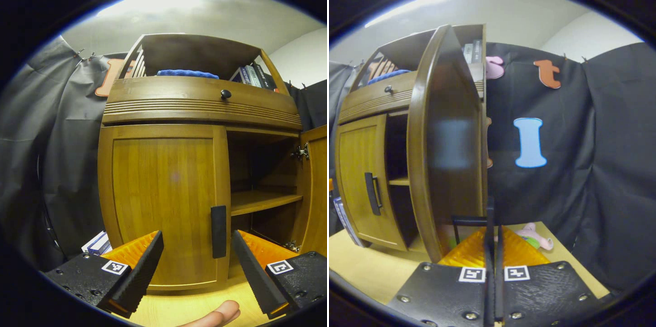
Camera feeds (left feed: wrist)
What's the distance to the surface at <232, 181> from the camera position? Give it in cm. Number only.
58.3
the depth at the surface at <266, 82>? Give it in cm. Number only.
38.3
camera to the wooden shoe cabinet at <199, 104> longer than camera to the inner shelf at <262, 200>? Yes or no?
No.
the depth at the blue cloth at <186, 73>? Give it in cm. Number only.
32.4
Let me know the depth of the dark knob at <226, 94>. Give it in cm. Number only.
26.9
Range to the surface at <254, 249>? Give it in cm. Number only.
8.5
Where along the depth axis is the surface at <284, 86>, counting from the camera? Give it in cm. Number only.
30.7
Give me the range from the camera to the black vertical handle at <218, 232>. Give it in cm. Number only.
22.7
